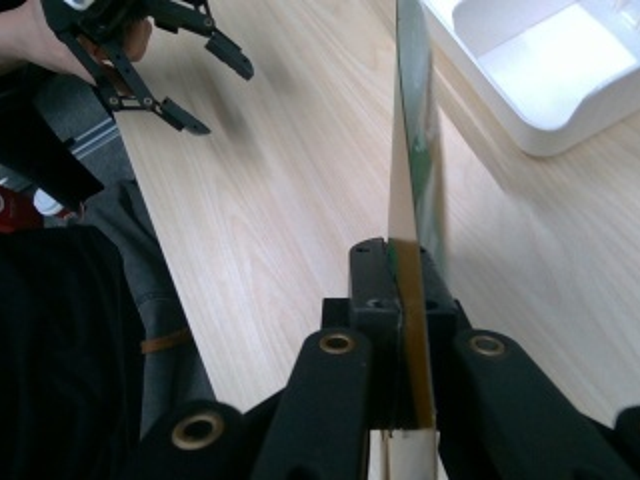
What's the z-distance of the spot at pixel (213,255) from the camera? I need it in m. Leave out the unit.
0.362
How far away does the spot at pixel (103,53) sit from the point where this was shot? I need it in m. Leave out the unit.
0.322
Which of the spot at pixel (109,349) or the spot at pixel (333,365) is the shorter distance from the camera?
spot at pixel (333,365)
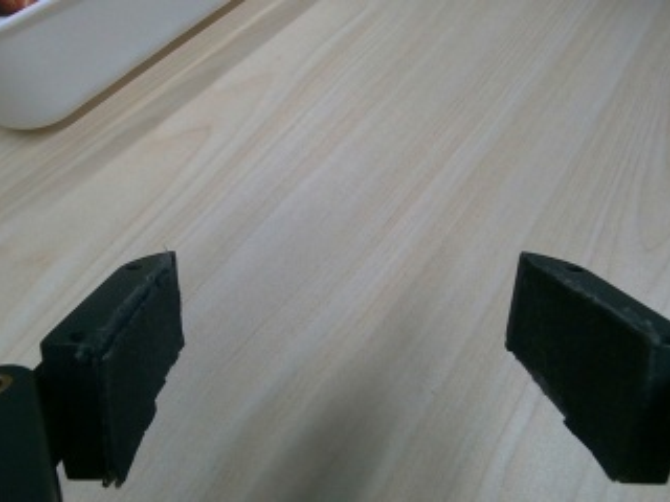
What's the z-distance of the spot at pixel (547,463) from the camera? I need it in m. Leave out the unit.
0.138
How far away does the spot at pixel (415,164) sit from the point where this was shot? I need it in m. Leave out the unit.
0.188
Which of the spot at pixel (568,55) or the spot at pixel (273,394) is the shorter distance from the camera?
spot at pixel (273,394)
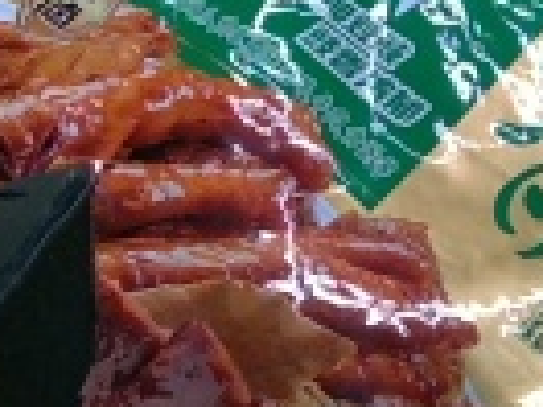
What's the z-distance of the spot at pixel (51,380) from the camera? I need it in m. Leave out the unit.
0.086
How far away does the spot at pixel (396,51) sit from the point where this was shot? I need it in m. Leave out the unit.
0.163
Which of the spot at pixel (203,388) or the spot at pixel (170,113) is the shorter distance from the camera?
spot at pixel (203,388)
